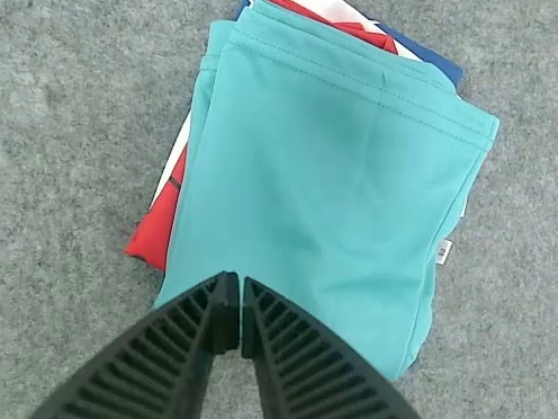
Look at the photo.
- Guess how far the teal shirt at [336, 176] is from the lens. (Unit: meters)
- 0.261 m
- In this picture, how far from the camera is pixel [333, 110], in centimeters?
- 25.7 cm
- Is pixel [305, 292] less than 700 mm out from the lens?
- yes
